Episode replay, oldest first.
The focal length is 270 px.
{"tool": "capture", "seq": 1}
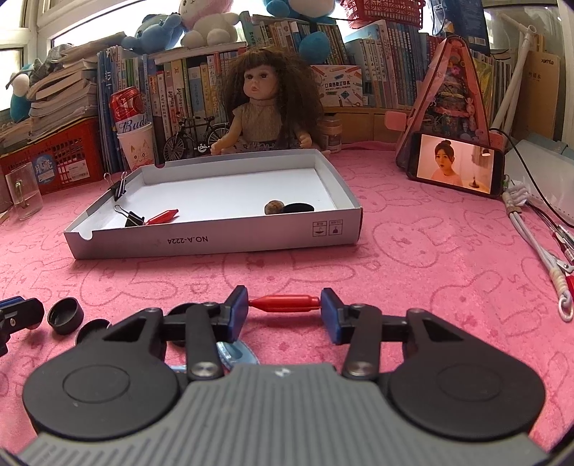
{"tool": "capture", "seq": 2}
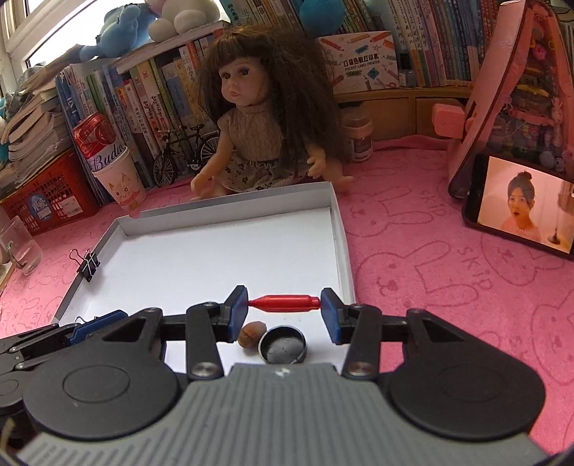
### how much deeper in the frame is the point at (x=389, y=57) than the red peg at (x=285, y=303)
18.5 cm.

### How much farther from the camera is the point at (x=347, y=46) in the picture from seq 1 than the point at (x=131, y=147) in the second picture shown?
9.0 cm.

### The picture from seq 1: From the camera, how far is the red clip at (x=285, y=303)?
15.8 cm.

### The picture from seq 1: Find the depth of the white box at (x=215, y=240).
22.5 cm.

